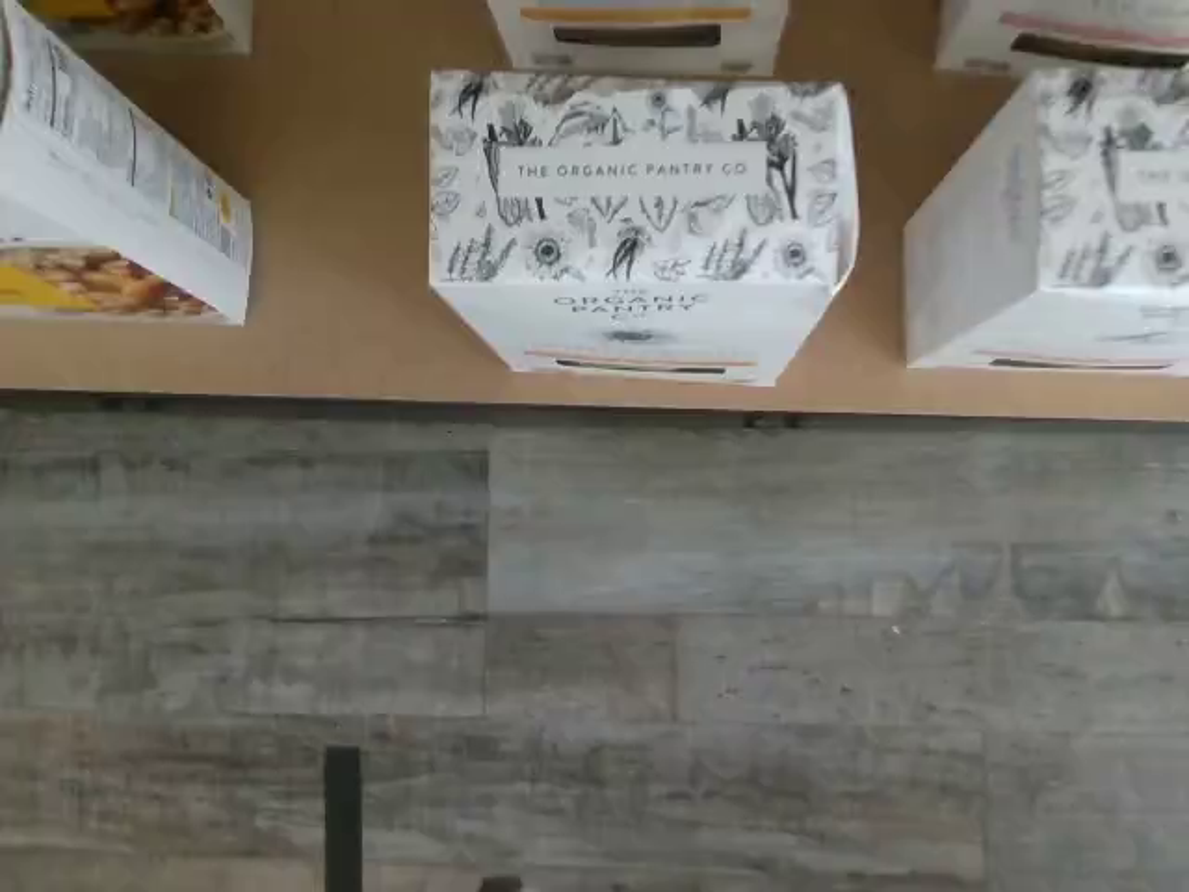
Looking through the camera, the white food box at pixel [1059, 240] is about thirty-two centimetres away.
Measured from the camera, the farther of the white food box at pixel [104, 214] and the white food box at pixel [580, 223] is the white food box at pixel [104, 214].
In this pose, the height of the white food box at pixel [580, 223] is nineteen centimetres.
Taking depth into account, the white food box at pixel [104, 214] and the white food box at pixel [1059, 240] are thirty centimetres apart.
